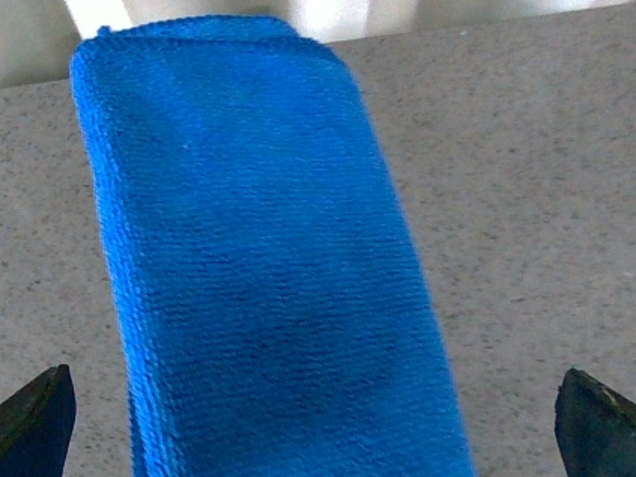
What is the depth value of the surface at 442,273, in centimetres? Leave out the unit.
33.7

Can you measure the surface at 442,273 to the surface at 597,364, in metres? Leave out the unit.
0.089

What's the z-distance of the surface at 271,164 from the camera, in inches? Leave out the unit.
7.3

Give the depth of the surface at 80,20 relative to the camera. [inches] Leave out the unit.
14.8

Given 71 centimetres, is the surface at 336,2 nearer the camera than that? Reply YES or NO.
YES

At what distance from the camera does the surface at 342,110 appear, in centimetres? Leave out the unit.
21.1

